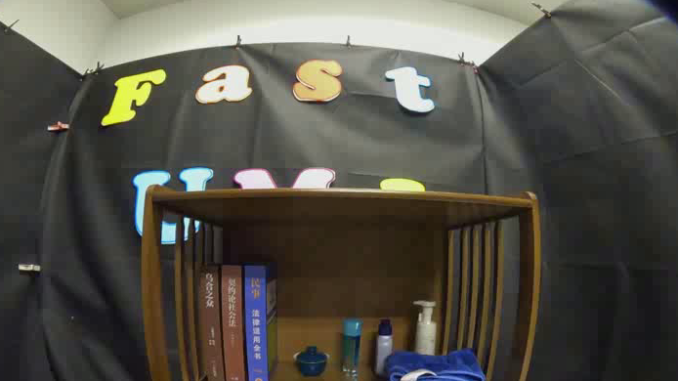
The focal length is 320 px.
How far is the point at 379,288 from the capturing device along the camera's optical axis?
2.285ft

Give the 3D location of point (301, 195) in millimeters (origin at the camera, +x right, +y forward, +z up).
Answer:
(-48, 413, -7)

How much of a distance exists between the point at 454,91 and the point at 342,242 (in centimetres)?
112.2

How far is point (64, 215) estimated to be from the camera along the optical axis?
38.12 inches

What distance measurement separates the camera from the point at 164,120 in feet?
3.87

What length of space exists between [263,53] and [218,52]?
0.23m

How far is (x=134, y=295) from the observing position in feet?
2.97

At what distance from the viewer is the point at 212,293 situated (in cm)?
51.2

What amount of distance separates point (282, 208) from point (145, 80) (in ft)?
4.37

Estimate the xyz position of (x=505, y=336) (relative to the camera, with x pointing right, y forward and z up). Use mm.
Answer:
(550, 824, -496)

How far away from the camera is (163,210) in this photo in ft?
1.41

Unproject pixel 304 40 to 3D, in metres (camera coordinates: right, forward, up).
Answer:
(-0.162, 1.508, 0.925)

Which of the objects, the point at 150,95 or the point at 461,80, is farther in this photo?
the point at 461,80

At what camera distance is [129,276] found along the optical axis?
0.92 meters

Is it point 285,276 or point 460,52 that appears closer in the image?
point 285,276

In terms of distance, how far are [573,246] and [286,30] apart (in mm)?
1708

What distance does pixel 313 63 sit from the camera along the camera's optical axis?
140.1 cm

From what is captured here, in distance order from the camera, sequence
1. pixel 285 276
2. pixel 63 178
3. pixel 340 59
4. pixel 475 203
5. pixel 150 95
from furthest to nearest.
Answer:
1. pixel 340 59
2. pixel 150 95
3. pixel 63 178
4. pixel 285 276
5. pixel 475 203

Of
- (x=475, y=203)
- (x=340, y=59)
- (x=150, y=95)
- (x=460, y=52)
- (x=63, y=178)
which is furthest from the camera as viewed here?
(x=460, y=52)

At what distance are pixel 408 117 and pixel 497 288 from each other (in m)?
1.00

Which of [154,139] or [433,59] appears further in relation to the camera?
[433,59]

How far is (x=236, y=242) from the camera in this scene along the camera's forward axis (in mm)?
709

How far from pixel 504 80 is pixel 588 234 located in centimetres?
92.7
